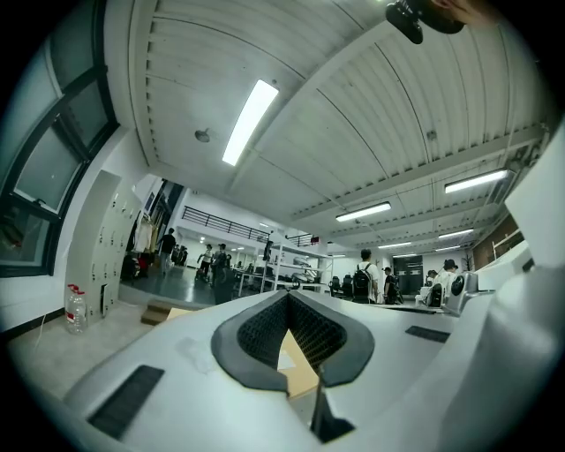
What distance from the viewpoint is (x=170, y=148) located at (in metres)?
1.73

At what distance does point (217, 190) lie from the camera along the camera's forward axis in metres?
2.70

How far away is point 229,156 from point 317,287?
13.256ft

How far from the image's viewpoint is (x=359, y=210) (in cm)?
236.9

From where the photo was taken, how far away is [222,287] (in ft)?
4.23

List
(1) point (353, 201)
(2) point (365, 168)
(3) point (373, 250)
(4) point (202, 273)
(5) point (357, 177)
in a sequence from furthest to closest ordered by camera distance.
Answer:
(3) point (373, 250) → (4) point (202, 273) → (1) point (353, 201) → (5) point (357, 177) → (2) point (365, 168)

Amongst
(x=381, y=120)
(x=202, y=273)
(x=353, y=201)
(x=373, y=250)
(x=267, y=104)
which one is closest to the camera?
(x=267, y=104)

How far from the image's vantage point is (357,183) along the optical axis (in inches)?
83.05

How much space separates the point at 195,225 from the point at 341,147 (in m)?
5.39

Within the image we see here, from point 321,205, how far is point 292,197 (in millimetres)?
691

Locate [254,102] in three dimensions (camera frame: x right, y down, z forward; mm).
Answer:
(-252, -1027, 865)

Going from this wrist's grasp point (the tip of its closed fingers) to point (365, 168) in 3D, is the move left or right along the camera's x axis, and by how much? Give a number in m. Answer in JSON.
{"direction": "right", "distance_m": 1.220}

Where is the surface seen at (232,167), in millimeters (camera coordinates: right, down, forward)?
(-926, -1036, 2164)

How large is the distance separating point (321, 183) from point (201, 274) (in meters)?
4.99

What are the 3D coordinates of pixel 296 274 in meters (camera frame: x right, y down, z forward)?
(0.288, 1.271, 3.304)

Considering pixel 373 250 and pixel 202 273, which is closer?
pixel 202 273

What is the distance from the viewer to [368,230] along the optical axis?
375.8 cm

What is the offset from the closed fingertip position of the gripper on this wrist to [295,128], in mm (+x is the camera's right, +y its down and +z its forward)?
(116, -1223, 1283)

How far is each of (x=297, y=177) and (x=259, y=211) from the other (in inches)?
55.26

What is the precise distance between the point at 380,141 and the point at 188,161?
311.7 cm

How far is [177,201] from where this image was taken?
458.4cm

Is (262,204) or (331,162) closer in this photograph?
(331,162)

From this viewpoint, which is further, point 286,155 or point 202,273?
point 202,273

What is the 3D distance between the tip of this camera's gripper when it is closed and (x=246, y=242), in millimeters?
5536

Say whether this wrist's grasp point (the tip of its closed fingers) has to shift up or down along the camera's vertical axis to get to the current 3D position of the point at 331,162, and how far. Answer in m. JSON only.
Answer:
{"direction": "up", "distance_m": 0.990}

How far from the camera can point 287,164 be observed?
2.00m

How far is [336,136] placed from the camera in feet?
4.58
